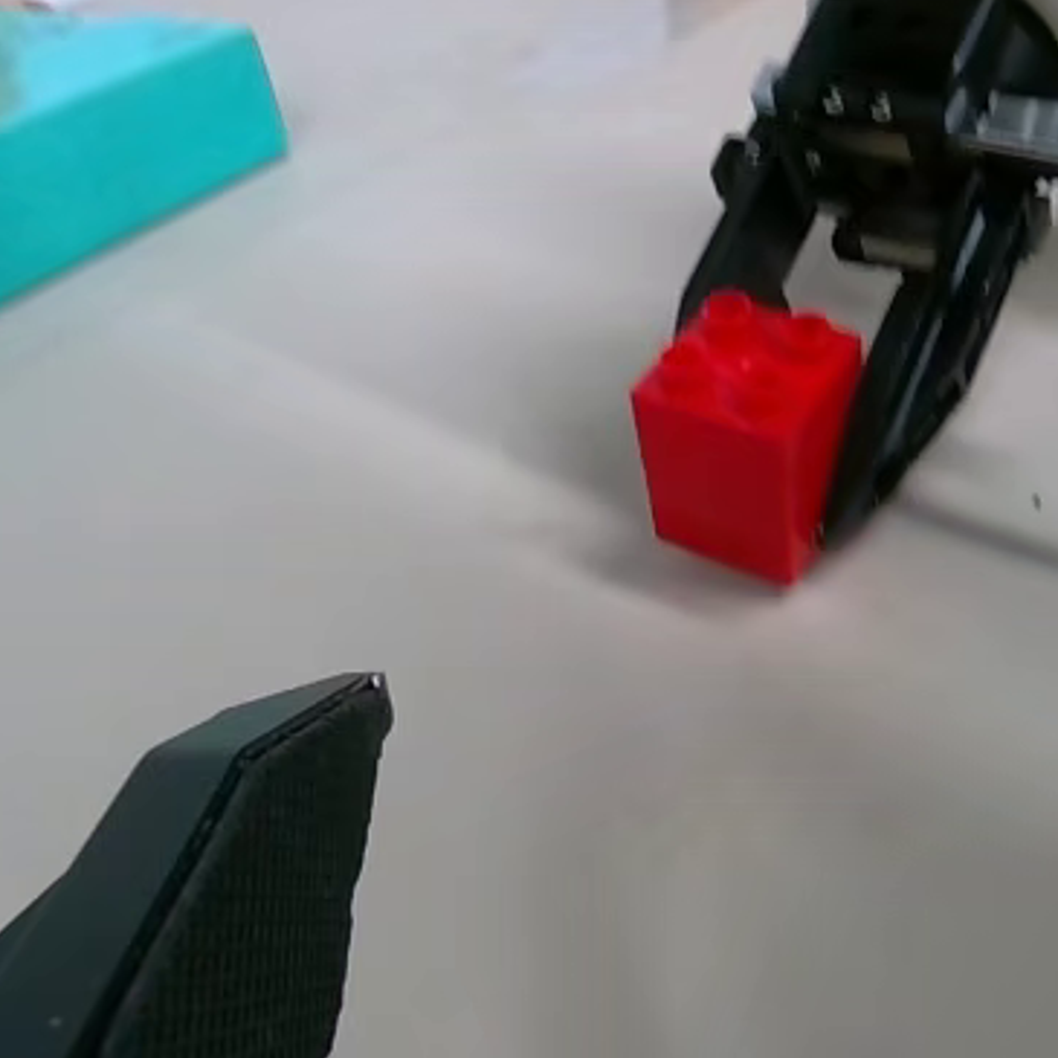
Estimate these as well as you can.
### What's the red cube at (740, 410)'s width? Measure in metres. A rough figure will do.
0.04

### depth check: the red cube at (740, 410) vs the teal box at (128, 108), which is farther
teal box

